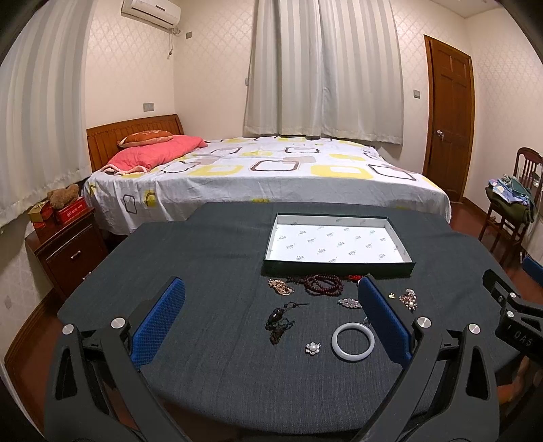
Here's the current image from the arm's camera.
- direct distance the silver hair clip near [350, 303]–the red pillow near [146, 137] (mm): 1576
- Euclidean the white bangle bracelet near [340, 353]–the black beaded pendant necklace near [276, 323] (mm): 114
